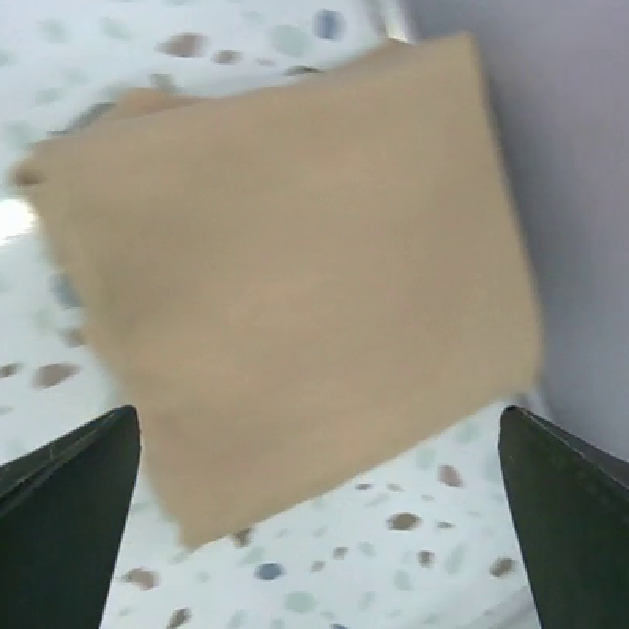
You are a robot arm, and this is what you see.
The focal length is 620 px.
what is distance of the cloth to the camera About 299 millimetres
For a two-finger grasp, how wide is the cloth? About 234 millimetres
